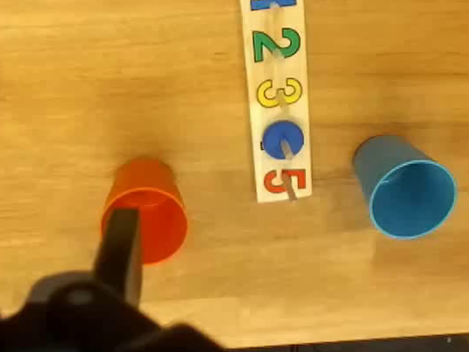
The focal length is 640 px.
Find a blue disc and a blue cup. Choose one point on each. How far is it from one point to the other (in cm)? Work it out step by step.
Blue disc: at (283, 140), depth ≈ 60.4 cm
Blue cup: at (411, 197), depth ≈ 60.9 cm
Difference in the image plane ≈ 13.3 cm
Depth difference = 60.9 − 60.4 = 0.5 cm
Distance = √(difference in the image plane² + depth difference²) = √(13.3² + 0.5²) = 13.3 cm
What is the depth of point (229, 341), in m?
0.71
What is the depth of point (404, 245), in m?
0.67
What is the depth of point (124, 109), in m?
0.59
